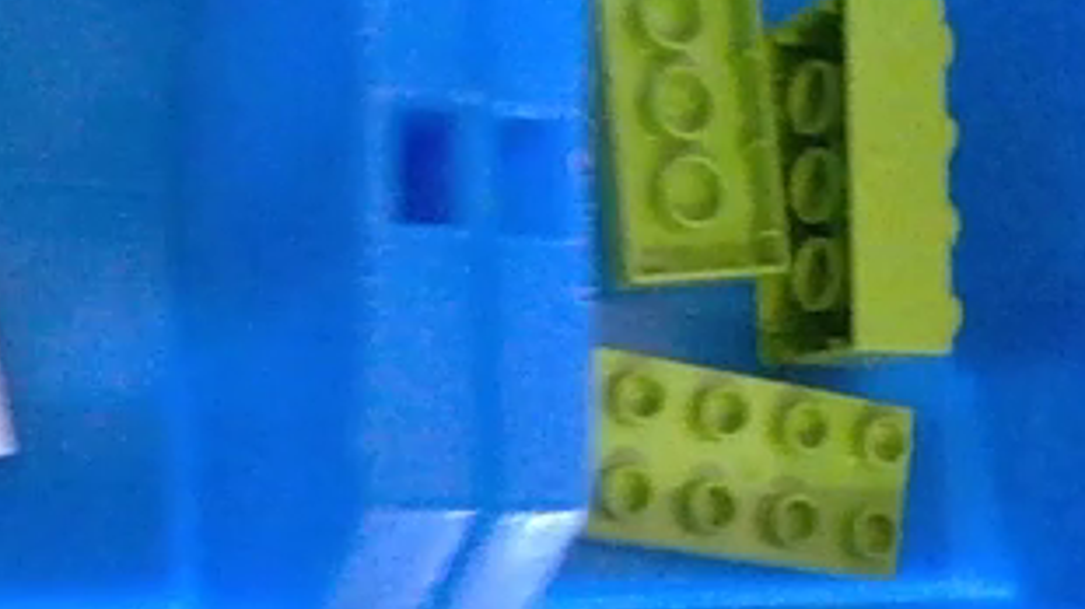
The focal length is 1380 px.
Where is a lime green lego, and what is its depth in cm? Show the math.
Position in the image: (712, 460)
Endpoints: (731, 559), (757, 379)
Apparent size = √((757 − 731)² + (559 − 379)²) = 182 px
Physical size ≈ 3.1 cm
Depth = focal length × physical size ÷ apparent size = 1380 × 3.1 ÷ 182 = 23.5 cm
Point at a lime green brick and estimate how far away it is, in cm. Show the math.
Position in the image: (859, 64)
Endpoints: (786, 172), (947, 166)
Apparent size = √((947 − 786)² + (172 − 166)²) = 161 px
Physical size ≈ 2.8 cm
Depth = focal length × physical size ÷ apparent size = 1380 × 2.8 ÷ 161 = 24.0 cm
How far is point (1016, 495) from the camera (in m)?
0.256
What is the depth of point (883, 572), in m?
0.244
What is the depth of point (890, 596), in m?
0.251
